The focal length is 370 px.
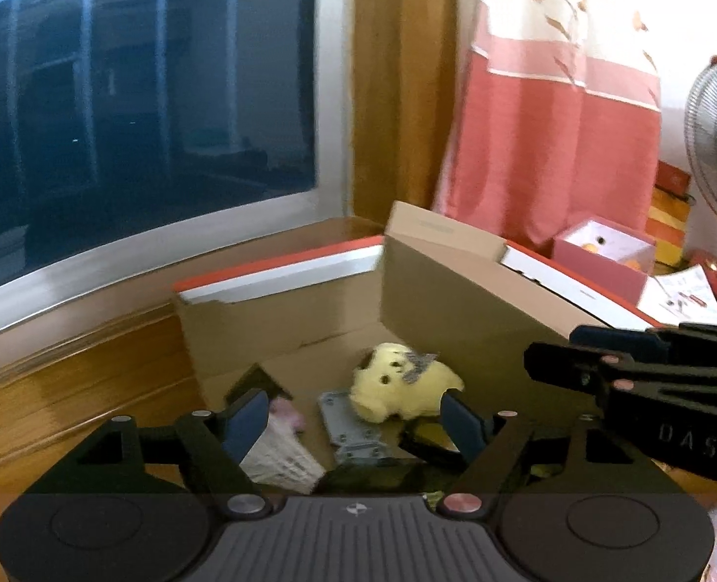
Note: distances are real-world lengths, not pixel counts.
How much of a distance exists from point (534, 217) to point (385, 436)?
48.7 cm

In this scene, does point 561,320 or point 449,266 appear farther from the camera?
point 449,266

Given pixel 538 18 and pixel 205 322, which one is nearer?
pixel 205 322

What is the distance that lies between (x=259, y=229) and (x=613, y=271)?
515mm

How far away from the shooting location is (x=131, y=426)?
0.082 metres

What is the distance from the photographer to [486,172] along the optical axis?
0.601 m

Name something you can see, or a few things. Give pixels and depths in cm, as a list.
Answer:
- cardboard box (270, 325): 38.6 cm
- wooden tabletop (78, 403): 27.6 cm
- white packet (282, 455): 24.5 cm
- yellow plush (400, 381): 31.8 cm
- grey metal plate (353, 430): 30.8 cm

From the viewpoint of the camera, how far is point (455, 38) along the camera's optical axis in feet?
1.304

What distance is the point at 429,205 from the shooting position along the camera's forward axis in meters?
0.502

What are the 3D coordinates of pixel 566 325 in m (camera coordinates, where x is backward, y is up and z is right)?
(-0.279, -0.028, 0.178)

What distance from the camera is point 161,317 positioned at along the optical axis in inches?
12.70

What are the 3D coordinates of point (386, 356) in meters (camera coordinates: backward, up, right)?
(-0.344, -0.062, 0.027)

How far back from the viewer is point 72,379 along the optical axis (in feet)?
0.876

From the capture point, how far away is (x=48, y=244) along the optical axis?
0.300m

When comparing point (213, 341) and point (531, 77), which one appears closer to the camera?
point (213, 341)

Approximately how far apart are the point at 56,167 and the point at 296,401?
36.8cm

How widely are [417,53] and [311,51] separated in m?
0.140

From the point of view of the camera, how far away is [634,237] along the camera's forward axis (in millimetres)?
617
